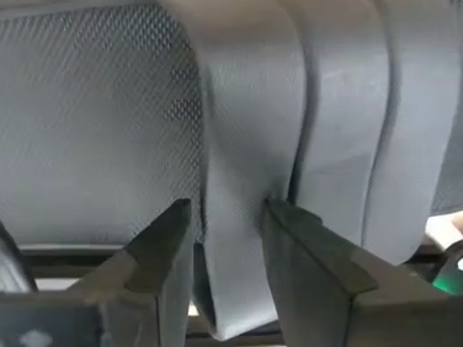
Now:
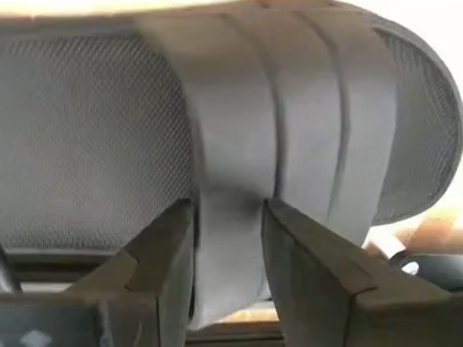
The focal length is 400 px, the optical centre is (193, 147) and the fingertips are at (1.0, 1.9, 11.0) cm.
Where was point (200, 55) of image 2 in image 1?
[224, 26]
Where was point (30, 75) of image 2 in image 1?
[38, 55]
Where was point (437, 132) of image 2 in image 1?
out of view
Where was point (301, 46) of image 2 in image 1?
[346, 11]
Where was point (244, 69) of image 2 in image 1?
[276, 40]
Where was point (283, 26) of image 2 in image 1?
out of view
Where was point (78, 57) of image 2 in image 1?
[90, 32]
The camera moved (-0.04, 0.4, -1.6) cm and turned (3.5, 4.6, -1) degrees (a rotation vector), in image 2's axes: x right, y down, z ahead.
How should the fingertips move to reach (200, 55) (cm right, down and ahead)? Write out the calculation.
In image 1: (224, 26)
Lens distortion: small
Corrected for the turn = (224, 26) rotated by (-3.5, -4.6, 1) degrees = (193, 53)
Disparity in x = 193 - 200 = -7 px, too small to triangulate
Depth by eye: about 11.6 cm
Right of the camera = (x - centre x) * depth / focal length = (200 - 193) * 11.6 / 400 = 0.2 cm
Down from the camera = (y - centre y) * depth / focal length = (55 - 147) * 11.6 / 400 = -2.7 cm
From the fingertips = (right, down, depth) - fingertips = (0.2, -2.7, 11.6) - (1.0, 1.9, 11.0) = (-0.8, -4.6, 0.6) cm
Between the fingers? no
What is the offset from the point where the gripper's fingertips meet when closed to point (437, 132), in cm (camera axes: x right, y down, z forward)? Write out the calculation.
In image 1: out of view, so can't triangulate
Depth by eye: about 18.1 cm
Right of the camera = (x - centre x) * depth / focal length = (437 - 193) * 18.1 / 400 = 11.0 cm
Down from the camera = (y - centre y) * depth / focal length = (132 - 147) * 18.1 / 400 = -0.7 cm
From the fingertips = (right, down, depth) - fingertips = (11.0, -0.7, 18.1) - (1.0, 1.9, 11.0) = (10.0, -2.6, 7.1) cm
Between the fingers? no
